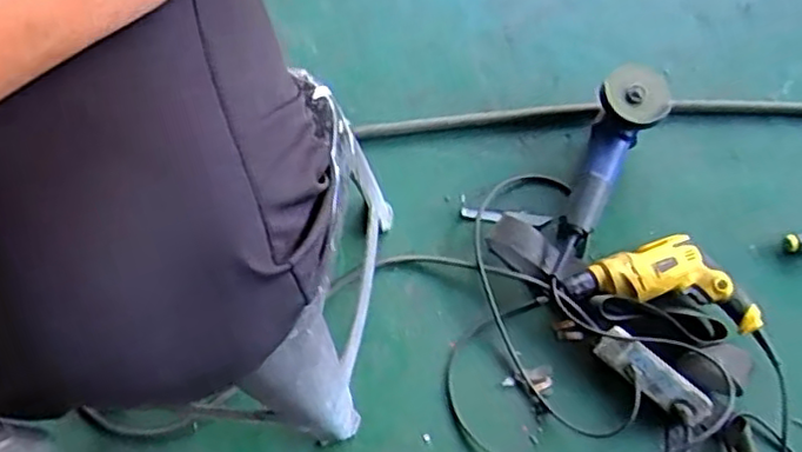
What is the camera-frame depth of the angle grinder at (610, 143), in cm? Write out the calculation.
Edges: (662, 74), (566, 221)
True span across the line of sight ≈ 27.6 cm
Apparent span = sqrt((662 - 566)^2 + (221 - 74)^2) = 176 px
Focal length ≈ 720 px
Distance = focal length * true span / apparent span = 720 * 27.6 / 176 = 112.9 cm
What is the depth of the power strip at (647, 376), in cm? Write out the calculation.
Edges: (603, 337), (706, 418)
True span across the line of sight ≈ 18.8 cm
Apparent span = sqrt((706 - 603)^2 + (418 - 337)^2) = 131 px
Distance = focal length * true span / apparent span = 720 * 18.8 / 131 = 103.3 cm
